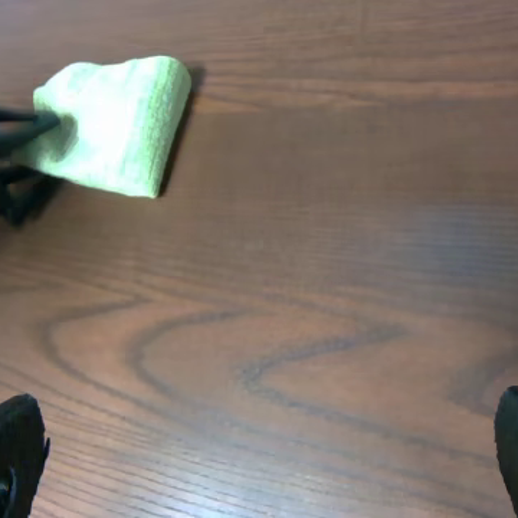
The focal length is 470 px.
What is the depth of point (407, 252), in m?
0.316
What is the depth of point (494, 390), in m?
0.269
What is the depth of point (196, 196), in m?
0.395
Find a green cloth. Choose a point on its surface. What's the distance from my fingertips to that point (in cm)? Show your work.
Where the fingertips would meet: at (258, 428), depth ≈ 9.5 cm
Green cloth: at (117, 102), depth ≈ 40.8 cm
Ahead = object depth − fingertip depth = 40.8 − 9.5 = 31.3 cm
Right of the fingertips ≈ -12.4 cm
Down from the fingertips ≈ -17.0 cm
Straight-line distance = √(ahead² + right² + down²) = √(31.3² + (-12.4)² + (-17.0)²) = 37.7 cm
